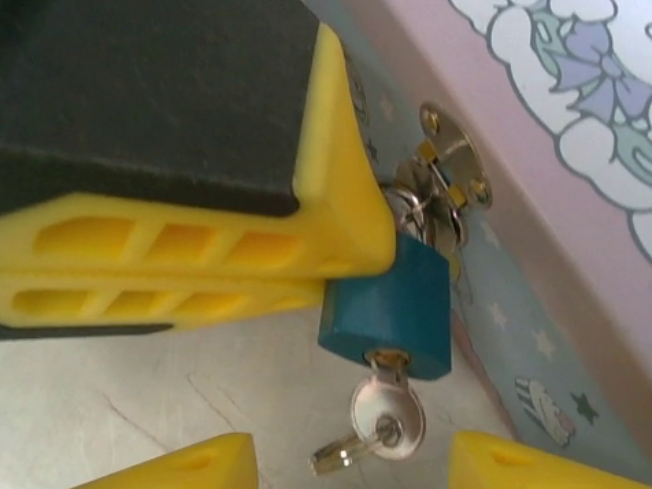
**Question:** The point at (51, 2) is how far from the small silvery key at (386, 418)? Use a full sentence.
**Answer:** The 3D distance between the small silvery key at (386, 418) and the point at (51, 2) comes to 7.9 centimeters.

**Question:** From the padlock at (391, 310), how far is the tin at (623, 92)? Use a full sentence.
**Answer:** The distance separating the padlock at (391, 310) and the tin at (623, 92) is roughly 5.5 centimeters.

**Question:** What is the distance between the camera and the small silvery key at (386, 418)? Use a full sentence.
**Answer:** From where the picture was taken, the small silvery key at (386, 418) is about 9.5 centimeters away.

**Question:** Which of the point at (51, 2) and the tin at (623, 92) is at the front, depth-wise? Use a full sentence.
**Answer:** The nearer to the camera, of the point at (51, 2) and the tin at (623, 92), is the point at (51, 2).

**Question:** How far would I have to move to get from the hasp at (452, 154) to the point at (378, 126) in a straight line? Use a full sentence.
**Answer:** The distance from the hasp at (452, 154) to the point at (378, 126) is 3.7 centimeters.

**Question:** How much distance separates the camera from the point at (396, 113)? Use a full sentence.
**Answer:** The camera sees the point at (396, 113) at a depth of 12.0 centimeters.

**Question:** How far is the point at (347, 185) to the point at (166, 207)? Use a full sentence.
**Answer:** The straight-line distance between the point at (347, 185) and the point at (166, 207) is 2.7 centimeters.

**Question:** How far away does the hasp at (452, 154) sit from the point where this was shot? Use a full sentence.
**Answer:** Relative to the camera, the hasp at (452, 154) sits at a depth of 10.0 centimeters.

